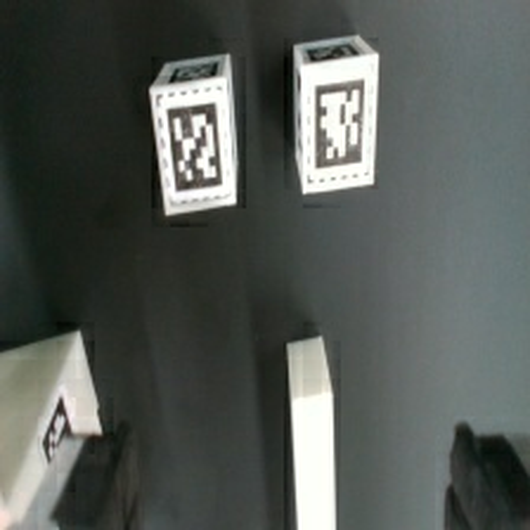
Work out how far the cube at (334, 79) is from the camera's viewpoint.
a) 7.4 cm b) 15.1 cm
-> b)
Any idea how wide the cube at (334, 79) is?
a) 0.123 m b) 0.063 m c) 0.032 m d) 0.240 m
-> c)
